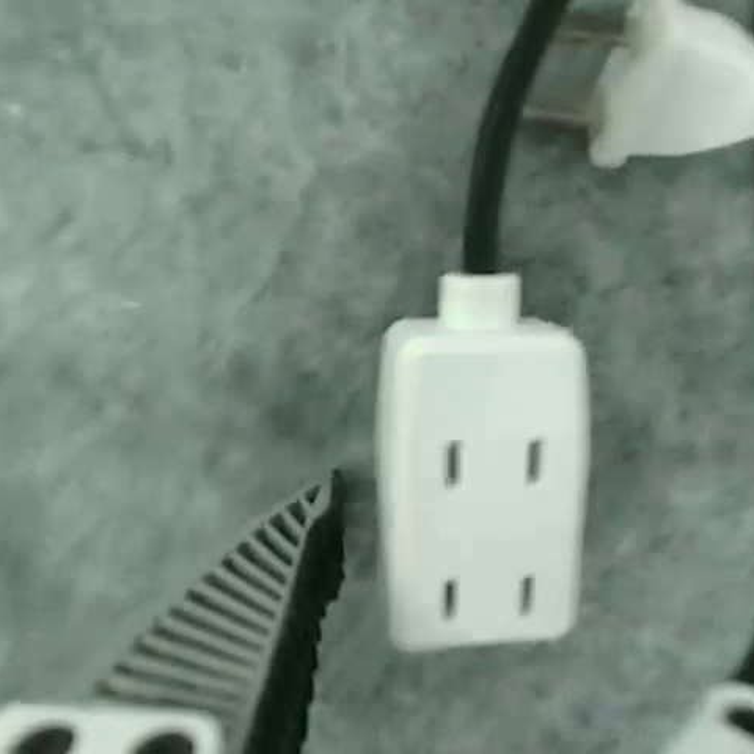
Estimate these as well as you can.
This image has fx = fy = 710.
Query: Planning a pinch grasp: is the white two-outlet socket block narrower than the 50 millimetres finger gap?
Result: yes
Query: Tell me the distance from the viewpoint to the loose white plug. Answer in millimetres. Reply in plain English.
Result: In this image, the depth of the loose white plug is roughly 106 millimetres.
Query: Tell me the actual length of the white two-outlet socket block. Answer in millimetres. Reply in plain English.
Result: Tip to tip, the white two-outlet socket block measures about 56 millimetres.
